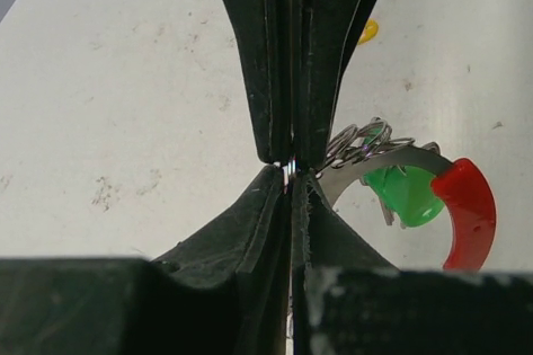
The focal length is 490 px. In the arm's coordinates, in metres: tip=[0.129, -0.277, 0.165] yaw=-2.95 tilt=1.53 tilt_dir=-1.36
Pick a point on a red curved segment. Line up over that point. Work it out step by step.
Red curved segment: at (460, 187)
Spot straight below the gripper: (290, 176)
Error right in the image ≈ 0.046 m
Error up in the image ≈ 0.010 m (measured in the arm's xy plane; from this camera angle, the point appears below the landing spot)
Image right, in the arm's axes = (cos(yaw), sin(yaw)) = (cos(-2.95), sin(-2.95)) = (-0.982, -0.190)
Image up, in the arm's axes = (-sin(yaw), cos(yaw)) = (0.190, -0.982)
Move = error right · image right + error up · image up = 0.046 · (-0.982, -0.190) + 0.010 · (0.190, -0.982) = (-0.043, -0.019) m
Target = tip + move = (0.129, -0.277) + (-0.043, -0.019) = (0.086, -0.296) m
Length of the move = √((-0.043)² + (-0.019)²) = 0.047 m
Lined up already (within 0.02 m)? 0.047 ≥ 0.02, so no
